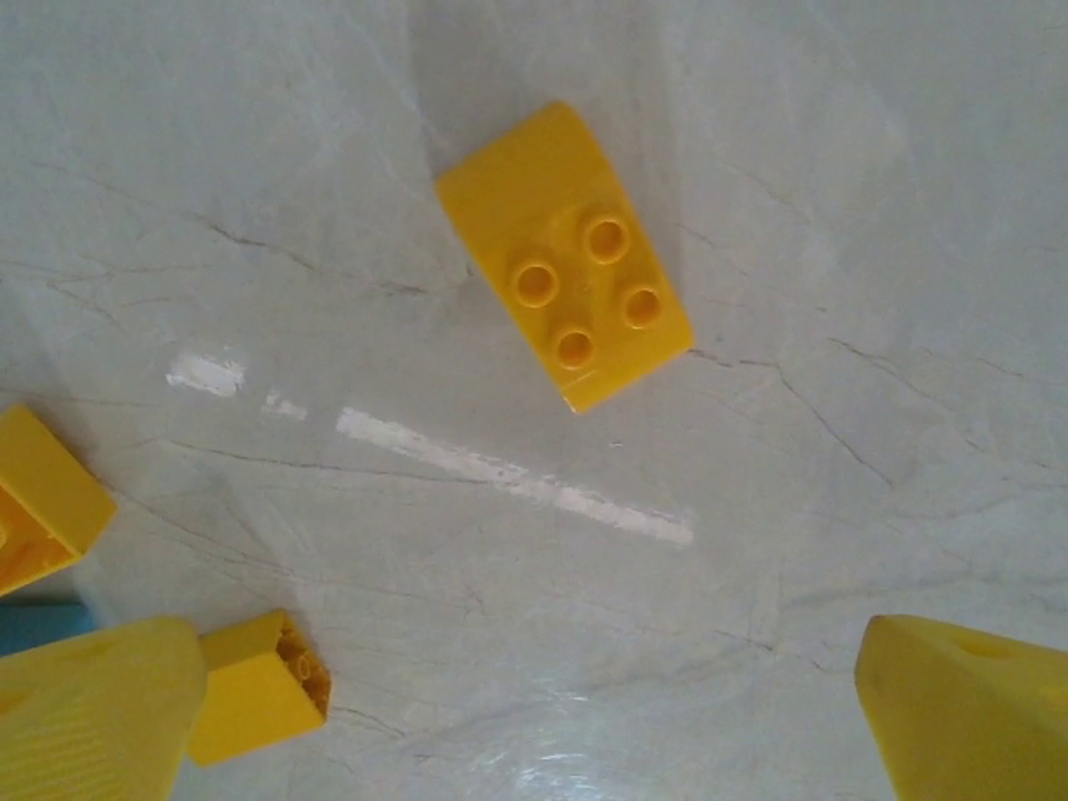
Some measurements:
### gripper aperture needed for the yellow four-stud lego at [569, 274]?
1.2 inches

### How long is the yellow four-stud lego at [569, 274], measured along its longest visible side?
2.4 inches

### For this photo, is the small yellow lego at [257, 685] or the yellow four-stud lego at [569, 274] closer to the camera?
the yellow four-stud lego

